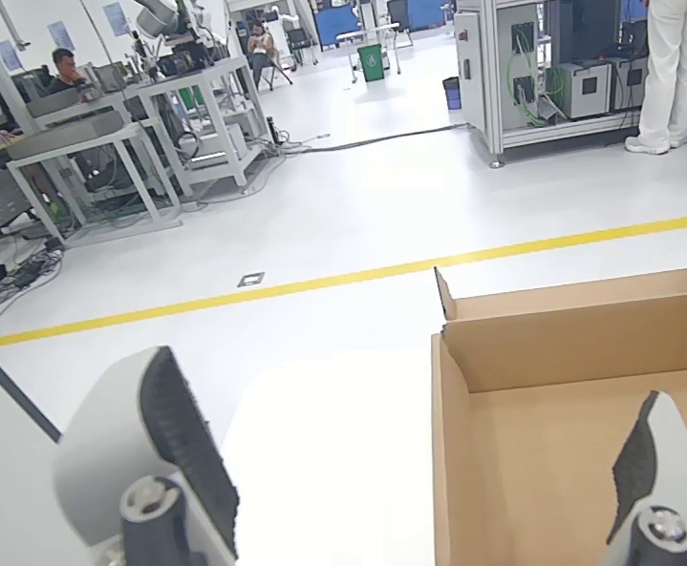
Q: distance camera the spot at (x=444, y=224)
[cm] Answer in a sentence.
A: The camera sees the spot at (x=444, y=224) at a depth of 253 cm.
Q: If I'm looking through this camera, how far away is the spot at (x=4, y=119) in cm? Answer in a sentence.
A: From the lens, the spot at (x=4, y=119) is about 409 cm away.
Q: How far does the camera sit from the spot at (x=564, y=480) in cm? Answer in a sentence.
A: Looking through the camera, the spot at (x=564, y=480) is about 28 cm away.
Q: i need the depth for the spot at (x=366, y=492)
[cm] Answer in a sentence.
A: The range from the camera to the spot at (x=366, y=492) is 32 cm.
Q: Tell me if the spot at (x=397, y=147) is beyond 160 cm from the camera. Write 1 for yes and 0 for no.
A: 1
Q: Which is nearer to the camera, would you say: the spot at (x=572, y=118) or the spot at (x=25, y=414)? Answer in a sentence.
A: For the spot at (x=572, y=118) versus the spot at (x=25, y=414), closer to the camera is the spot at (x=25, y=414).
